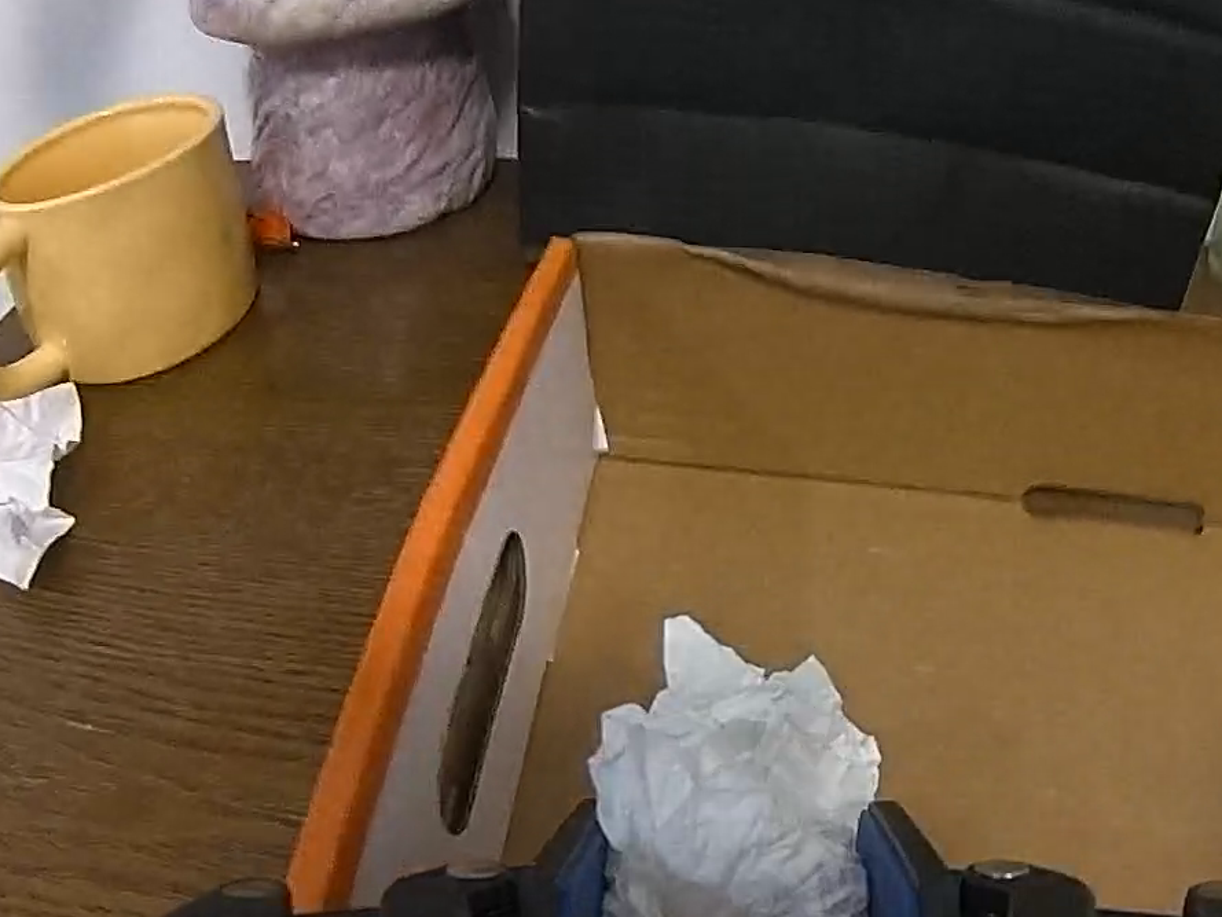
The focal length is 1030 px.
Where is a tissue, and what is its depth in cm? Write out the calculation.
Pixel: (736, 784)
Edges: (607, 837), (857, 822)
Size in the image = √((857 − 607)² + (837 − 822)²) = 250 px
Real size ≈ 3.4 cm
Distance from the camera = focal length × real size / size in the image = 1030 × 3.4 / 250 = 14.0 cm
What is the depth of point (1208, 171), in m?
0.321
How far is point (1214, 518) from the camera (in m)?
0.297
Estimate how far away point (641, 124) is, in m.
0.338
